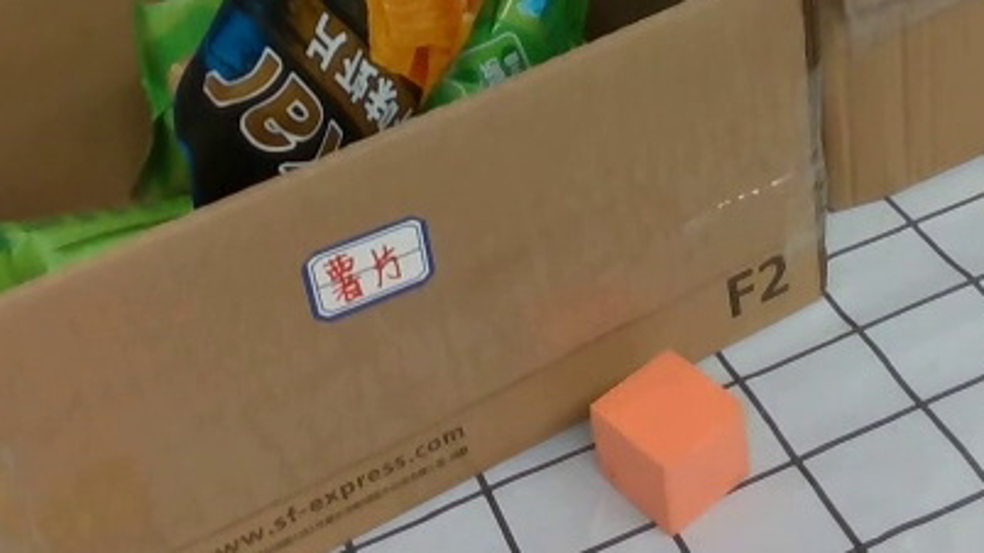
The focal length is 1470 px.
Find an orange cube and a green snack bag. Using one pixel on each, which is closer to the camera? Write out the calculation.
Orange cube: at (667, 426), depth ≈ 47.0 cm
Green snack bag: at (529, 18), depth ≈ 53.6 cm
Compare the depths: 47.0 < 53.6
Closer: orange cube
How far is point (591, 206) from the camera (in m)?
0.47
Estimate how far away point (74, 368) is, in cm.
40.5
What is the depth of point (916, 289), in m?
0.55
